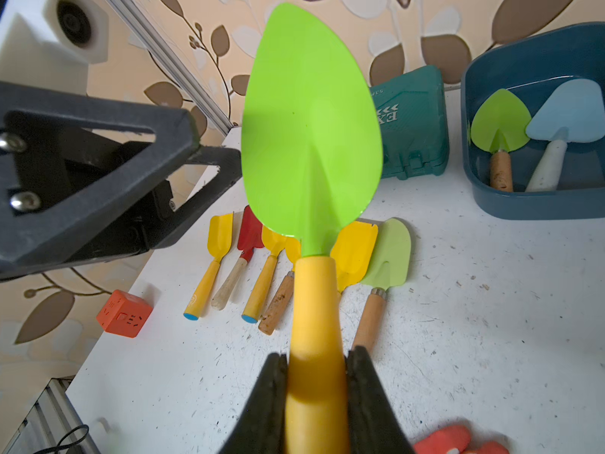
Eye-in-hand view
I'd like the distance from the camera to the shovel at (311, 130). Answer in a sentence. Its depth is about 0.104 meters.
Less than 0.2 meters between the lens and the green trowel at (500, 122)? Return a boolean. false
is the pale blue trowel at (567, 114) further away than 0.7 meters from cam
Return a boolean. false
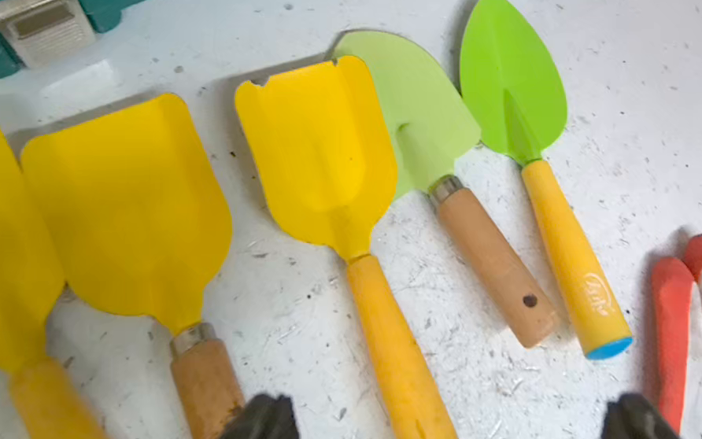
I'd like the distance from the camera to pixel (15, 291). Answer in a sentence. Its depth is about 0.259 meters.
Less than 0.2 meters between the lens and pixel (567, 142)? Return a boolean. false
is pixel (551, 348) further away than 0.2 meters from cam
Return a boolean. true
